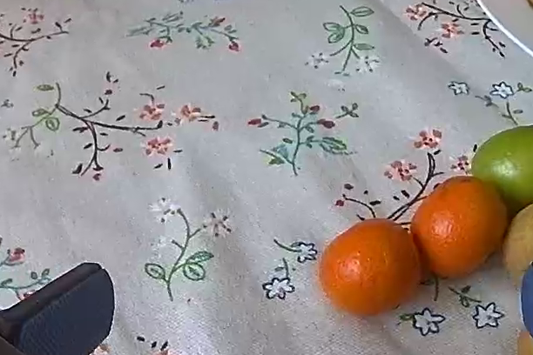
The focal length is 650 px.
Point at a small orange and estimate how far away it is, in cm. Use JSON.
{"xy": [462, 218], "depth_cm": 18.3}
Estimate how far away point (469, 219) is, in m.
0.183
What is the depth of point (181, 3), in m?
0.315
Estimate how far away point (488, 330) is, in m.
0.185
